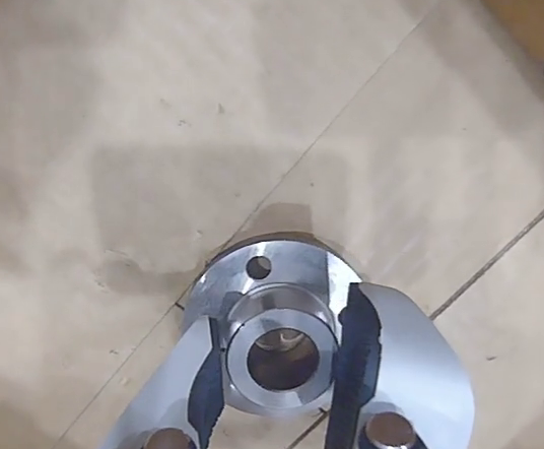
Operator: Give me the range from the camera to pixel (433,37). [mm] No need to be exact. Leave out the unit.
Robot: 126
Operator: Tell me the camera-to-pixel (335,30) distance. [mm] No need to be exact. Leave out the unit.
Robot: 124
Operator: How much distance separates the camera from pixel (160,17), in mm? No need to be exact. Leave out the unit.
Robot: 122
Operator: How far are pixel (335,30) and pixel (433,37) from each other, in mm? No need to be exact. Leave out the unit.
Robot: 24
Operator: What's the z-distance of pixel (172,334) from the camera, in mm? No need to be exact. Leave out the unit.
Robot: 139
